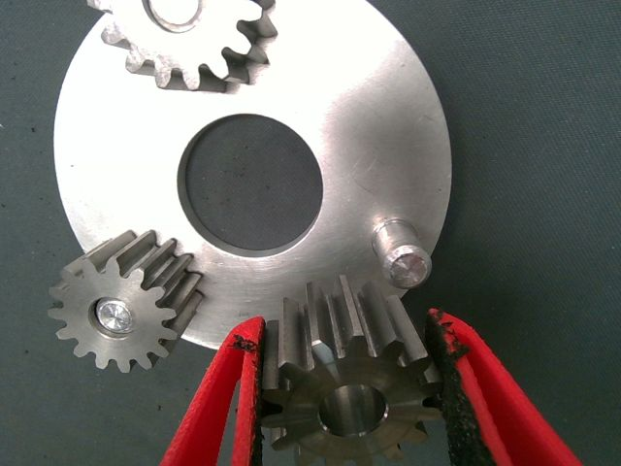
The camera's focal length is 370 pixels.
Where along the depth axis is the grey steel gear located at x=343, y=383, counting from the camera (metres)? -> The camera is 0.080 m from the grey steel gear located at x=343, y=383.
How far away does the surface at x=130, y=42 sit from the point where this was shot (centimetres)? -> Depth: 9.0 cm.
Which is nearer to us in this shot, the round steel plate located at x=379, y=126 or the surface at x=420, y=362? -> The surface at x=420, y=362 is the nearer one.
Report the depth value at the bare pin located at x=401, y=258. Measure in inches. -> Somewhere near 4.3 in.
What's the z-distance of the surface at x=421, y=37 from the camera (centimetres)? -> 11.8 cm from the camera.
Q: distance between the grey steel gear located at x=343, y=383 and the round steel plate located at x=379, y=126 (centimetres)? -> 7.9 cm
